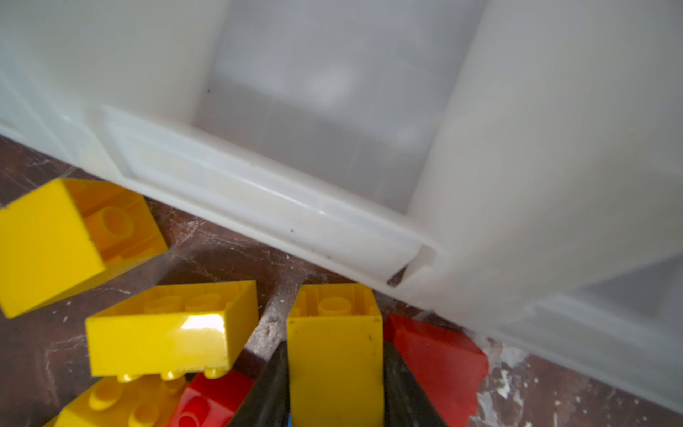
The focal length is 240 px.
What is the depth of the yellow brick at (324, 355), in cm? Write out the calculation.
Real span ≈ 3.1 cm
Opposite edges: (288, 356), (382, 354)
Apparent span = √((382 − 288)² + (356 − 354)²) = 94 px
Distance = focal length × real span ÷ apparent span = 240 × 3.1 ÷ 94 = 7.9 cm
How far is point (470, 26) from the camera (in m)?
0.101
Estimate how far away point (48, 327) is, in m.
0.115
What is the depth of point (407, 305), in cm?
11.2
